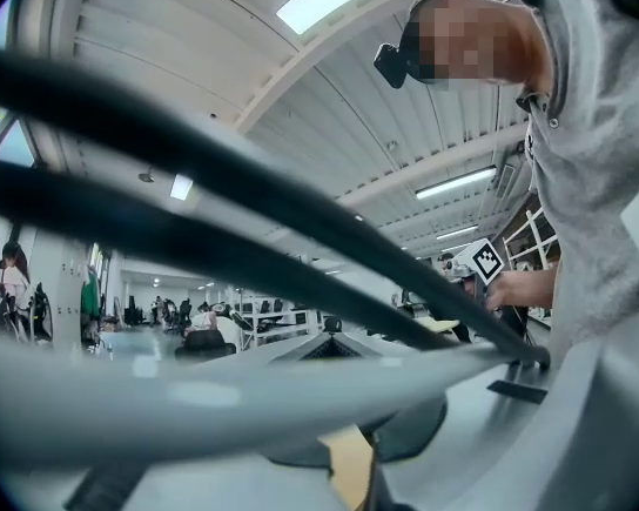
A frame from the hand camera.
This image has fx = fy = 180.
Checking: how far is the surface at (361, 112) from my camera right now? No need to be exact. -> 1.4 meters
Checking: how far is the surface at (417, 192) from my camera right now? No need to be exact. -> 2.4 meters
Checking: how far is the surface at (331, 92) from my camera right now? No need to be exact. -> 1.2 meters
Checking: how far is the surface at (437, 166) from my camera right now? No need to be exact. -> 2.0 meters
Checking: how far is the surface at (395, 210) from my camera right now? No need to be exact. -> 3.7 meters
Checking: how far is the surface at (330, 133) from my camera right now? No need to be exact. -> 1.7 meters
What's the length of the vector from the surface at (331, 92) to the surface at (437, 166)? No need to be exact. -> 1.7 meters
